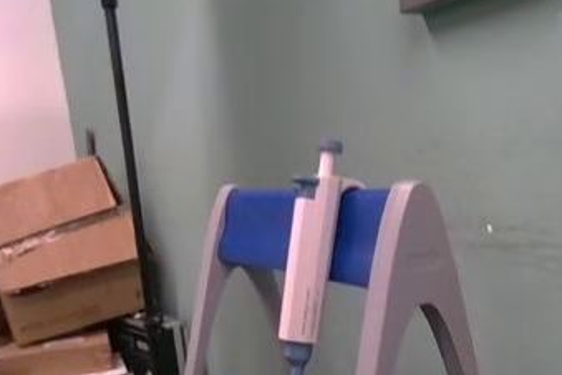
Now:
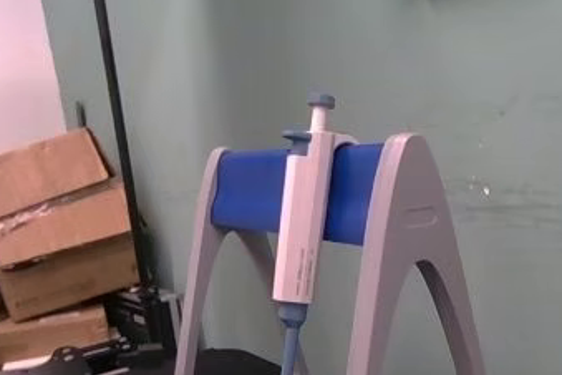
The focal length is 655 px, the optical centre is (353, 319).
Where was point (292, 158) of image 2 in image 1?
[300, 201]
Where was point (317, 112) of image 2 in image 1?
[325, 156]
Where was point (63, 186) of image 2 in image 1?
[72, 213]
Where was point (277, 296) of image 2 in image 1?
[283, 335]
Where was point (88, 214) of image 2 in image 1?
[95, 241]
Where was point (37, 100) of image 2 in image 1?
[48, 127]
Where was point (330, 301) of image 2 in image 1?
[335, 336]
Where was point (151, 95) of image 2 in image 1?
[161, 126]
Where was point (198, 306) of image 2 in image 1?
[203, 340]
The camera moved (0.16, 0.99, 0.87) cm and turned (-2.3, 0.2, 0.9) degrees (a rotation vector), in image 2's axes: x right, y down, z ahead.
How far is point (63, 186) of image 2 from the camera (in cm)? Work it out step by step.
Match in image 1: (72, 213)
Lens distortion: small
Corrected for the turn = (72, 213) rotated by (2.3, -0.2, -0.9) degrees = (65, 190)
Shift in y = 190 - 186 = 4 px, too small to triangulate
Depth by eye ≈ 172.3 cm
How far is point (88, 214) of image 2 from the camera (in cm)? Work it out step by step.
Match in image 1: (95, 241)
Lens distortion: small
Corrected for the turn = (95, 241) rotated by (2.3, -0.2, -0.9) degrees = (90, 218)
Shift in y = 218 - 214 = 4 px, too small to triangulate
Depth by eye ≈ 173.8 cm
